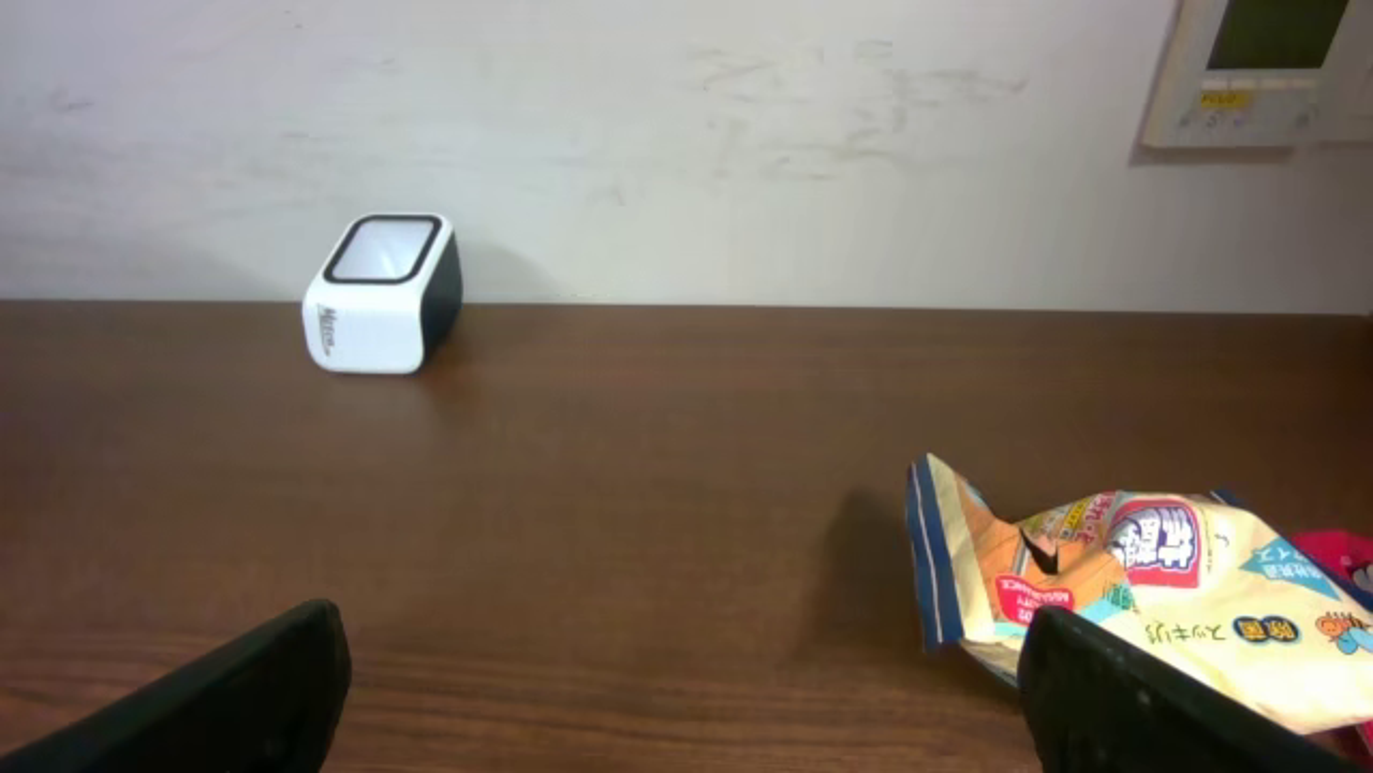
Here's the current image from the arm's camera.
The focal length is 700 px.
<question>Estimate the distance between the camera and the pale wall panel. No need to be exact. Don't use digits.</question>
<answer>Twenty inches.</answer>
<question>Can I get the width of the small white scanner? No need to be exact. Don't use digits.</question>
<answer>Five inches.</answer>
<question>What's the distance between the dark brown wooden table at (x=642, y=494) and the pale wall panel at (x=1275, y=63)? No need to be exact. Don't use digits.</question>
<answer>Twenty-three inches.</answer>
<question>Which of the dark brown wooden table and the small white scanner is at the front, depth-wise?</question>
<answer>The dark brown wooden table.</answer>
